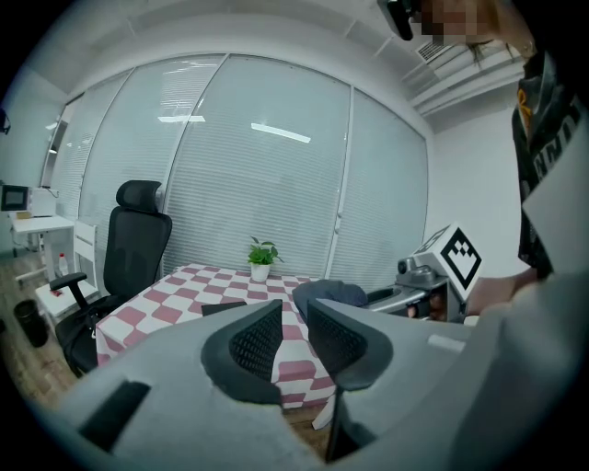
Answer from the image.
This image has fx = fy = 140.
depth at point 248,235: 79.1 cm
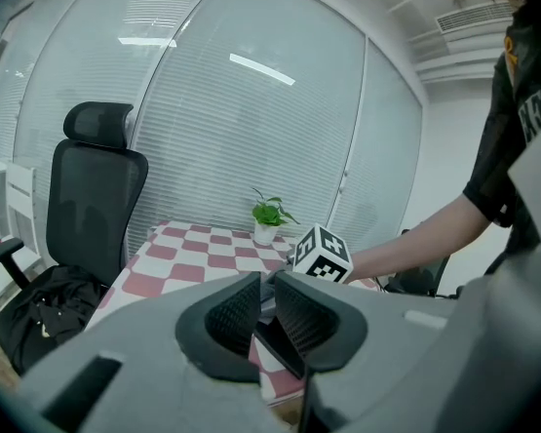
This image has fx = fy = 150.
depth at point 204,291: 8.0 cm
